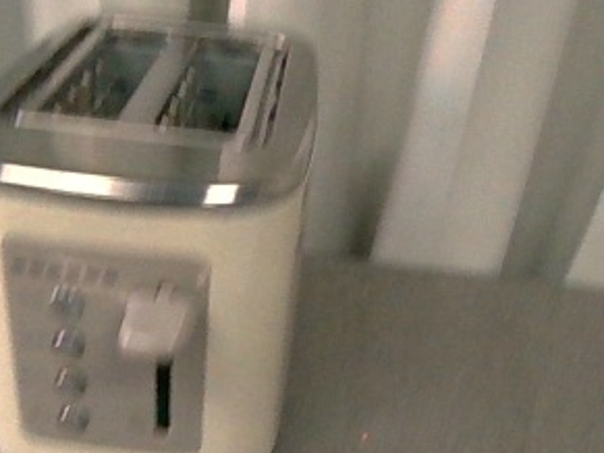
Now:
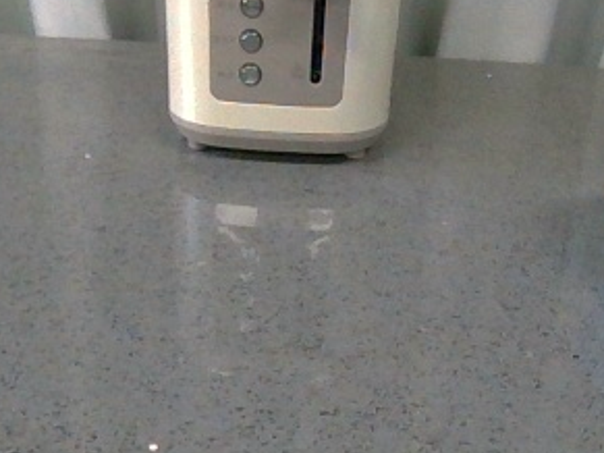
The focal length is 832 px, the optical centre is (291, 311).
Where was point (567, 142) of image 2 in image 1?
[513, 448]
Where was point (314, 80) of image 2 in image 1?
[161, 431]
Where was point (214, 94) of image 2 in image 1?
[26, 436]
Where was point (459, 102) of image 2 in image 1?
[387, 355]
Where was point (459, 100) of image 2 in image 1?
[387, 353]
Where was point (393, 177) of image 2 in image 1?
out of view
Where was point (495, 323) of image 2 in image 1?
out of view
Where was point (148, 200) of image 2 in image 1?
out of view
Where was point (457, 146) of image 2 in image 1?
out of view
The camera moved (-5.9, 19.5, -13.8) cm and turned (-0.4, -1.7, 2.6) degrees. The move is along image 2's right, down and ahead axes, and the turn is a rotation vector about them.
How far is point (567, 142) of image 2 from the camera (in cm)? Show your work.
Match in image 1: (513, 448)
Lens distortion: small
With the camera's turn undone = (513, 448) rotated by (0.4, 1.7, -2.6) degrees = (545, 432)
Shift in y = 432 - 142 = 290 px
Pixels from centre = 432 - 311 = 121 px
Depth = (focal length * move down - pixels from centre * move ahead) / shift = (832 * 19.5 - 121 * (-13.8)) / 290 = (16224 - (-1669.8)) / 290 = 17893.8 / 290 = 61.7 cm
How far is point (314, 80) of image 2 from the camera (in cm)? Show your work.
Match in image 1: (161, 431)
Lens distortion: small
With the camera's turn undone = (161, 431) rotated by (0.4, 1.7, -2.6) degrees = (192, 430)
Shift in y = 430 - 80 = 350 px
Pixels from centre = 430 - 311 = 119 px
Depth = (focal length * move down - pixels from centre * move ahead) / shift = (832 * 19.5 - 119 * (-13.8)) / 350 = (16224 - (-1642.2)) / 350 = 17866.2 / 350 = 51.0 cm
